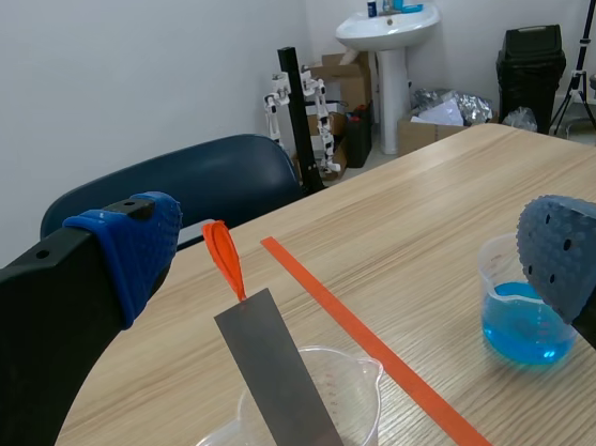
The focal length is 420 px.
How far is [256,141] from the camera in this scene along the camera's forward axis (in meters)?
0.762

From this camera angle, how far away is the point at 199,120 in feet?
5.138

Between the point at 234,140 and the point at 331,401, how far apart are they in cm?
54.7

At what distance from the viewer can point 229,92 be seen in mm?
1742

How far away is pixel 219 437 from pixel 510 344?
24.9 cm

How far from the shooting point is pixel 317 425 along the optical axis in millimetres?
296

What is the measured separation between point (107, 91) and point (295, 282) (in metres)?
0.974

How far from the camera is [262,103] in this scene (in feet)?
6.590

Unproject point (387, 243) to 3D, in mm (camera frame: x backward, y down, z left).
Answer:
(-539, 26, -116)

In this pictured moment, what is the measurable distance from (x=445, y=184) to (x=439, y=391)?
372mm

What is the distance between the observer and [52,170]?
41.65 inches

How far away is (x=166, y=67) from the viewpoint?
1394mm

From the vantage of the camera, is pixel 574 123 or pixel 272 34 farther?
pixel 574 123

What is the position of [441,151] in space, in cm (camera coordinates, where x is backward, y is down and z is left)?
(-74.3, -12.8, -25.7)

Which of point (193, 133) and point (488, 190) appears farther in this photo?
point (193, 133)

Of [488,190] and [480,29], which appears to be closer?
[488,190]

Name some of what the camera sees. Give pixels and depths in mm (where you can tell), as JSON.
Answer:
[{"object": "clear cup", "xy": [350, 404]}, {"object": "grey strip", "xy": [284, 383], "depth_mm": 289}]

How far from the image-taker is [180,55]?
4.768 ft
